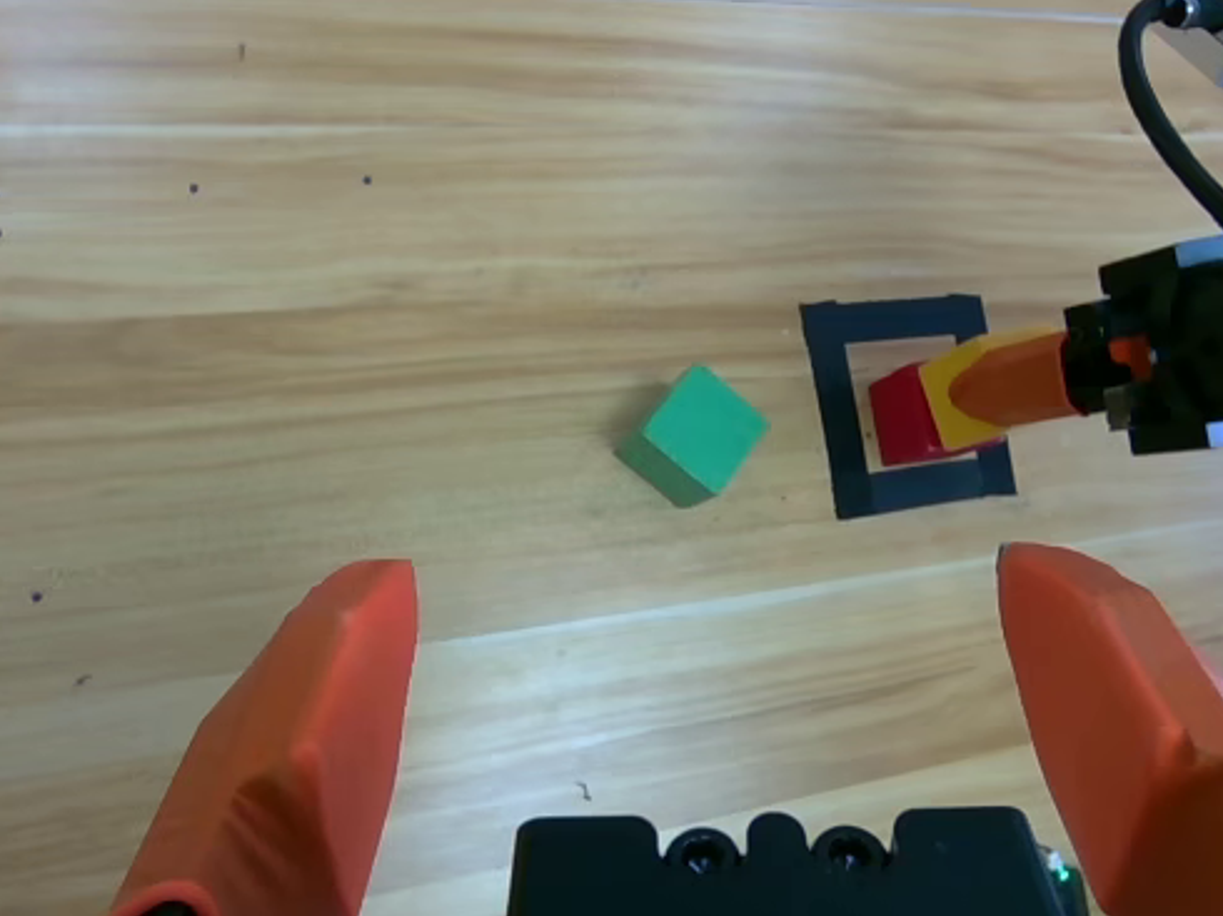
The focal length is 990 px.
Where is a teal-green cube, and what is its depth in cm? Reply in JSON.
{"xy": [697, 438], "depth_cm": 39.1}
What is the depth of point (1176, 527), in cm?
51.2
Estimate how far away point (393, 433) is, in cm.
39.6
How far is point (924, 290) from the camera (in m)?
0.482
